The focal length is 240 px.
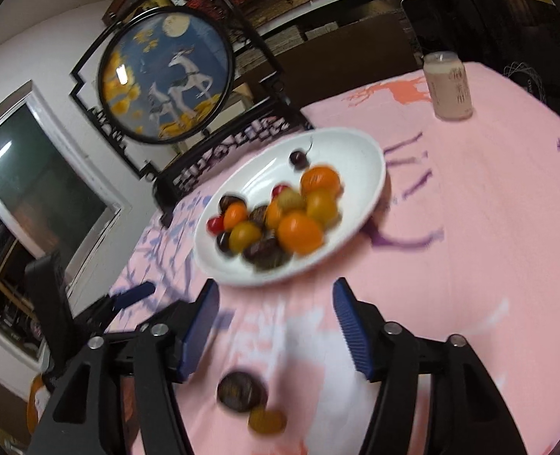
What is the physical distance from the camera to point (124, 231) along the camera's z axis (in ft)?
3.790

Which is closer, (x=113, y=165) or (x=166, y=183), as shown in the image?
(x=166, y=183)

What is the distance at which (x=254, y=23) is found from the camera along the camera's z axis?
0.780 m

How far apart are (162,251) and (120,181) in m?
1.054

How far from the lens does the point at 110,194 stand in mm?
1136

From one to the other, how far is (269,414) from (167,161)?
1.580 m

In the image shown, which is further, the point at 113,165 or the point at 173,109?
the point at 113,165

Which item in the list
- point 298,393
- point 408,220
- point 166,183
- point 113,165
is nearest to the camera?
point 298,393

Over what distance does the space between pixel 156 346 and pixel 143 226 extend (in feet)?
4.662

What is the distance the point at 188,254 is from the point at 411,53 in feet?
3.597

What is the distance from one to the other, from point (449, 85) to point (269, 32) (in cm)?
103.2

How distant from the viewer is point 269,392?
153mm

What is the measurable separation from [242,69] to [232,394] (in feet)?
4.292

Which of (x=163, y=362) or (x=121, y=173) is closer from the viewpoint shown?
(x=163, y=362)

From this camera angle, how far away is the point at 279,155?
0.366 m

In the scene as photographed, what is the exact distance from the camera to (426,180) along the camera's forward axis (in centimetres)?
20.5

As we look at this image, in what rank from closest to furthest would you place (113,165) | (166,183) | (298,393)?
(298,393) < (166,183) < (113,165)

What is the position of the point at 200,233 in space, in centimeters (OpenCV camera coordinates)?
(-10.8, 0.9, 30.8)

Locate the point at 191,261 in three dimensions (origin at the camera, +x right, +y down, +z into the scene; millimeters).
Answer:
(-128, 50, 324)

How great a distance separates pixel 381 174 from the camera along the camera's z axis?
202mm

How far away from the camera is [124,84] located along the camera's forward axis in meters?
0.342

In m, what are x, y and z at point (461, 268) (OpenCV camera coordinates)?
(0.136, 0.031, 0.137)

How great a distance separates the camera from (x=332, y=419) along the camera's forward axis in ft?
0.385
